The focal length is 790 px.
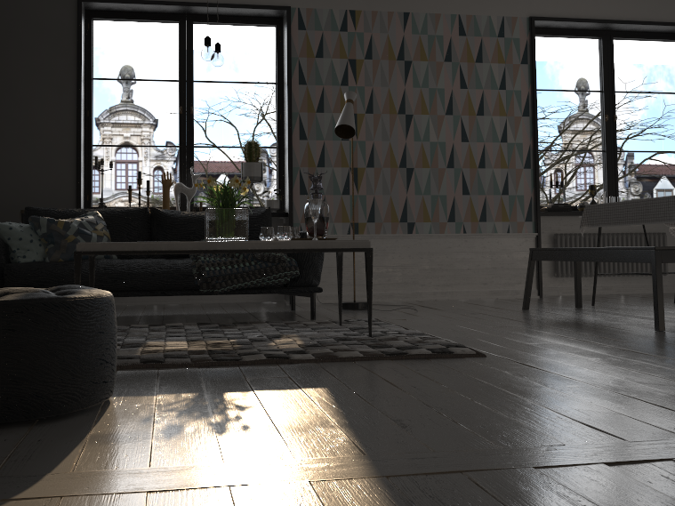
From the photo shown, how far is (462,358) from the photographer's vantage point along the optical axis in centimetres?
334

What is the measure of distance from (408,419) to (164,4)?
17.8ft

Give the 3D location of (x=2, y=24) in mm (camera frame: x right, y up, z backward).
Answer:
(-2801, 1907, -6365)

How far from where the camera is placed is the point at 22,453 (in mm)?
1799

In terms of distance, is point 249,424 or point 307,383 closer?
point 249,424

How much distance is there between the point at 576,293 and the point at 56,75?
4550 millimetres

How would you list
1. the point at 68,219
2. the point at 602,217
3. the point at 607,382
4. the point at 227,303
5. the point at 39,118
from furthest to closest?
the point at 227,303, the point at 39,118, the point at 602,217, the point at 68,219, the point at 607,382

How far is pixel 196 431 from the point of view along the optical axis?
2015 mm

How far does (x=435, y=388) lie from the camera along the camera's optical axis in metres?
2.63

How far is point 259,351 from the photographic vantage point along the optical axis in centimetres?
341

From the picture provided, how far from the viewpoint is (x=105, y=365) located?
2297 millimetres

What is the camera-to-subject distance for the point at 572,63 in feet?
135

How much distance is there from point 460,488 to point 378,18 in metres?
6.08

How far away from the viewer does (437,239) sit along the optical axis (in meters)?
7.16

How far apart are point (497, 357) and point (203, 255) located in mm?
2397

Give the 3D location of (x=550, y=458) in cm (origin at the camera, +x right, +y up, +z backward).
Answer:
(46, -44, -175)

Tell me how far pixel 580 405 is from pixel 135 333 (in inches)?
103

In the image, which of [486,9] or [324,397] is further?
[486,9]

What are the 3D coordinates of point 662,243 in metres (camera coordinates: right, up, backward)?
(3.16, 0.10, -7.83)

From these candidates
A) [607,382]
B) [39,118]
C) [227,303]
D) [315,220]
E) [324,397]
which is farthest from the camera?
[227,303]

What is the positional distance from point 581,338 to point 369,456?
8.39ft

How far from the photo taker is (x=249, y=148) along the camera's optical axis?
6.78m

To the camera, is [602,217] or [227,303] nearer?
[602,217]
